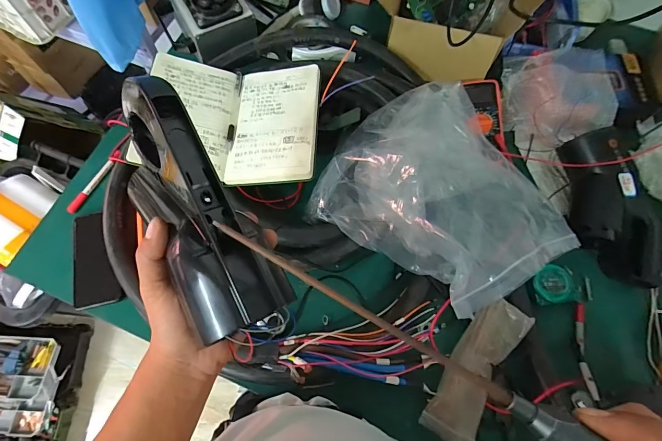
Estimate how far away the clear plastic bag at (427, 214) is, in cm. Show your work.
Opposite edges: (364, 120), (502, 298)
Actual size across the line of sight ≈ 32.9 cm
Apparent size = √((502 − 364)² + (298 − 120)²) = 225 px
Focal length ≈ 350 px
Depth = focal length × actual size / apparent size = 350 × 32.9 / 225 = 51.2 cm
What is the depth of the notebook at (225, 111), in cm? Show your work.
Opposite edges: (151, 74), (320, 74)
Actual size across the line of sight ≈ 27.5 cm
Apparent size = 320 − 151 = 169 px
Depth = focal length × actual size / apparent size = 350 × 27.5 / 169 = 57.0 cm
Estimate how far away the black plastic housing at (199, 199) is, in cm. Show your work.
Opposite edges: (128, 77), (251, 323)
Actual size across the line of sight ≈ 19.8 cm
Apparent size = √((251 − 128)² + (323 − 77)²) = 275 px
Depth = focal length × actual size / apparent size = 350 × 19.8 / 275 = 25.2 cm
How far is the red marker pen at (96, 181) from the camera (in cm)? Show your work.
Opposite edges: (120, 152), (69, 213)
Actual size across the line of sight ≈ 14.5 cm
Apparent size = √((120 − 69)² + (213 − 152)²) = 80 px
Depth = focal length × actual size / apparent size = 350 × 14.5 / 80 = 63.4 cm
